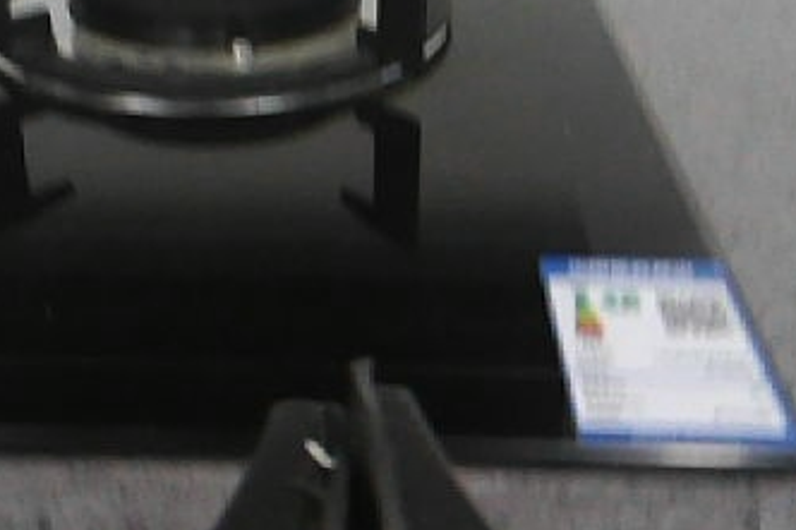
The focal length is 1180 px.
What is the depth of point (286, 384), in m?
0.26
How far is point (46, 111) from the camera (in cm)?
37.9
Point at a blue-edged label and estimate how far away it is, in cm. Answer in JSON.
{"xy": [667, 351], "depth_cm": 26.7}
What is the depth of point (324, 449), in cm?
9.9
